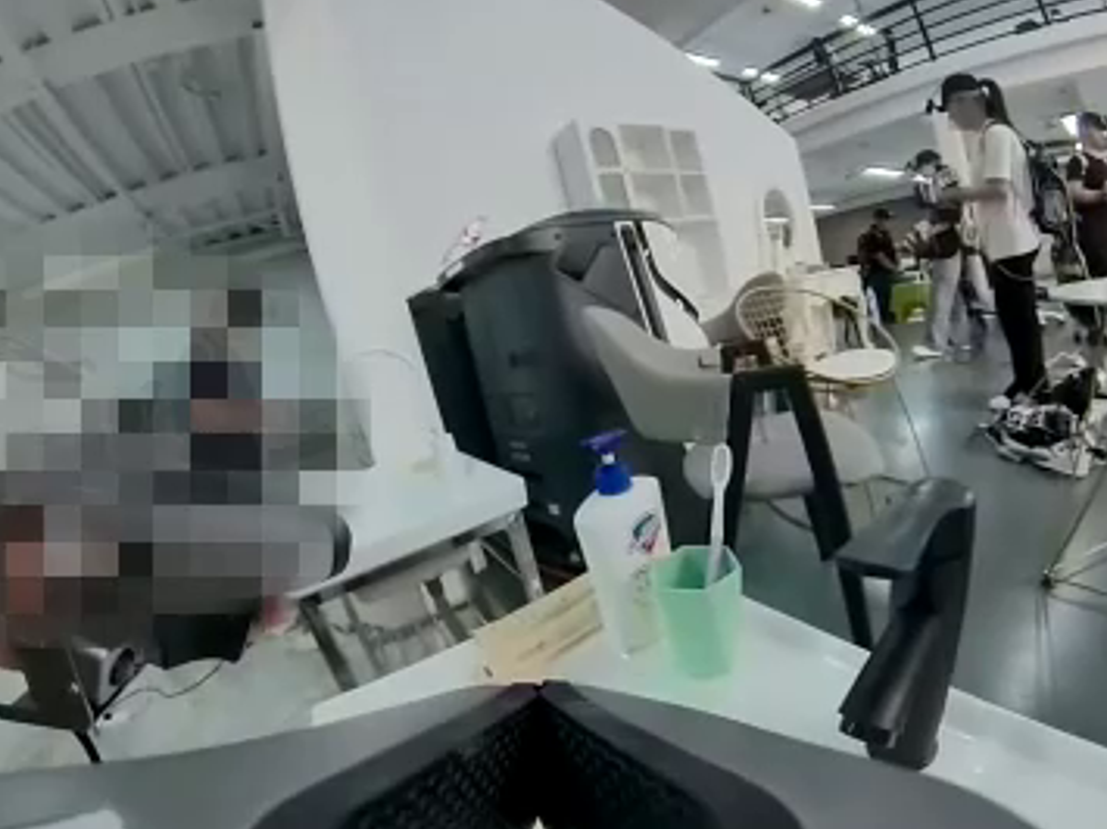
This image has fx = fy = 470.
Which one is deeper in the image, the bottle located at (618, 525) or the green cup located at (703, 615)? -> My answer is the bottle.
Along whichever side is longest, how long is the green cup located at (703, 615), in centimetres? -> I'd guess 10.9 centimetres.
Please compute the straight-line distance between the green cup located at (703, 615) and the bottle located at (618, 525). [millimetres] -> That's roughly 99 millimetres.
